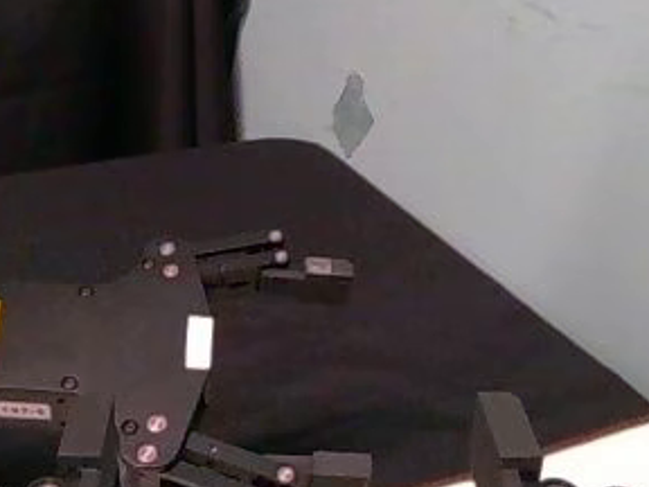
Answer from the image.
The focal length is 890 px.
Operator: Is the point at 510,181 at less than 90 cm from the camera? Yes or no?
Robot: yes
Operator: Distance of the point at 122,116 from camera < 48 cm? Yes or no?
Robot: no
Operator: Which is nearer to us in this shot, the point at 226,41 or the point at 339,237?
Robot: the point at 339,237
Operator: Quick one: depth of the point at 641,264? Measure in cm.
Robot: ~49.5 cm
Operator: The point at 194,62 and the point at 557,64: which is further from the camera?
Robot: the point at 194,62
